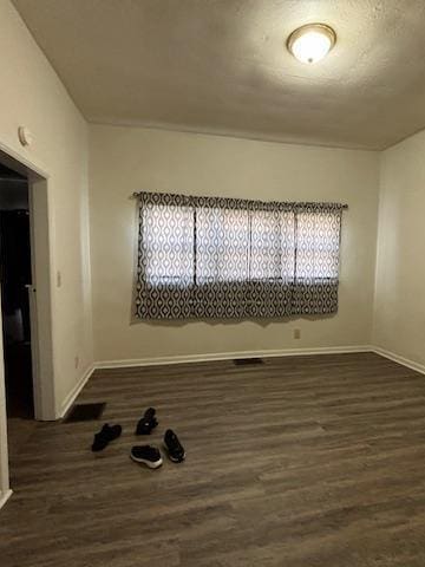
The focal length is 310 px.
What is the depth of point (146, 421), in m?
2.336
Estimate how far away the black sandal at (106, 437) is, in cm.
217.4
